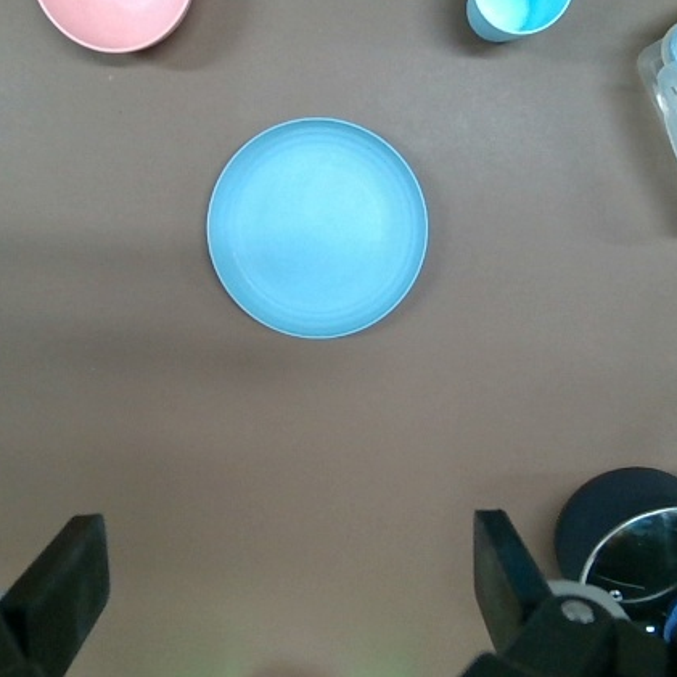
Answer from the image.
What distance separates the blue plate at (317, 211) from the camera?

About 58.2 cm.

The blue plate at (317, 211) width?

Approximately 20.3 cm.

